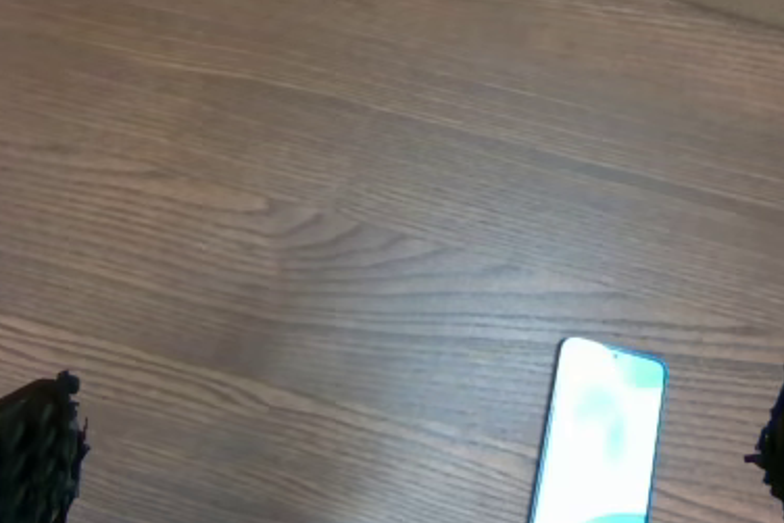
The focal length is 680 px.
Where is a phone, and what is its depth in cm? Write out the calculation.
Pixel: (603, 419)
Edge pixels: (545, 444), (654, 460)
Span in the image = √((654 − 545)² + (460 − 444)²) = 110 px
True span ≈ 7.5 cm
Distance = focal length × true span ÷ span in the image = 680 × 7.5 ÷ 110 = 46.4 cm
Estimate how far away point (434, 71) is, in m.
0.532
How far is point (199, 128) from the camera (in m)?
0.502
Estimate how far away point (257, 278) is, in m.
0.472
